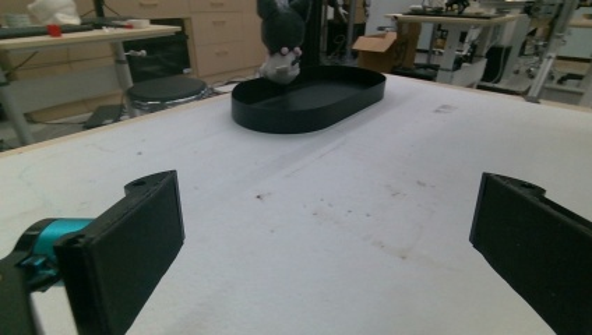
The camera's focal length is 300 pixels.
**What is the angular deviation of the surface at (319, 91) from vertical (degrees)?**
approximately 89 degrees

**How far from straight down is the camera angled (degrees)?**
approximately 60 degrees

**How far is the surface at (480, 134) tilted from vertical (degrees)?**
approximately 90 degrees

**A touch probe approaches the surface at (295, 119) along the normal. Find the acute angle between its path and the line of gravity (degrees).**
approximately 88 degrees

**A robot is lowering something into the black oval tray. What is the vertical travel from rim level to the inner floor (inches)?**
approximately 1.1 inches

